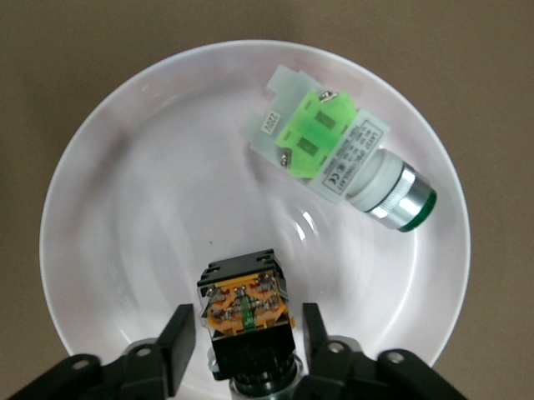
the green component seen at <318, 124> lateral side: right
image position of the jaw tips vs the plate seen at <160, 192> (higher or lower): lower
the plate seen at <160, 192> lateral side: left
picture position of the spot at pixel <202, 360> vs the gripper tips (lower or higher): lower
